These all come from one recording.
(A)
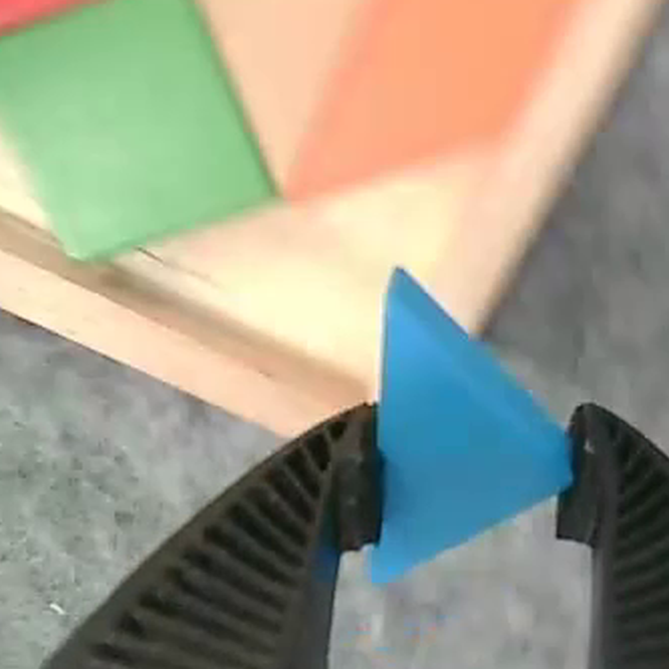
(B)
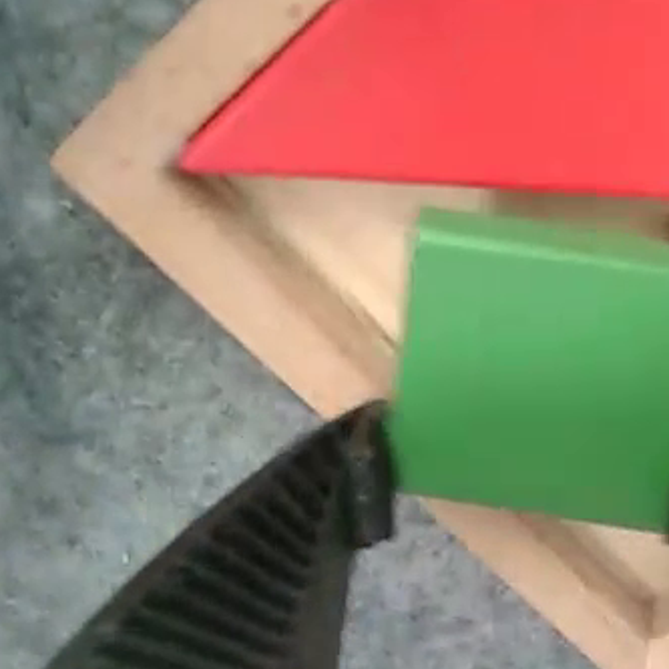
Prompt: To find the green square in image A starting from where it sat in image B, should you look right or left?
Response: Left

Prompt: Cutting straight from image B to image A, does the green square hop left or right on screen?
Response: Left

